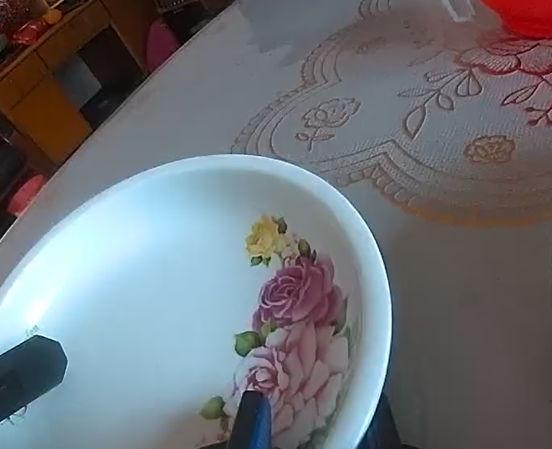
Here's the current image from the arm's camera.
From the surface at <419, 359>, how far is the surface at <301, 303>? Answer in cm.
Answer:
Roughly 4.0 centimetres.
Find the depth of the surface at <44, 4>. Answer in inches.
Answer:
Roughly 99.6 inches.
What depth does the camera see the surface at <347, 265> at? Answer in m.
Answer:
Roughly 0.130 metres.
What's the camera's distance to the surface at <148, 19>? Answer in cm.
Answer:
Roughly 277.9 centimetres.
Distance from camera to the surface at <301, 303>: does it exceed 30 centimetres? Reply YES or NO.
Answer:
NO.
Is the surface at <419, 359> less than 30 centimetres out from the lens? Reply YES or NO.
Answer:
YES.
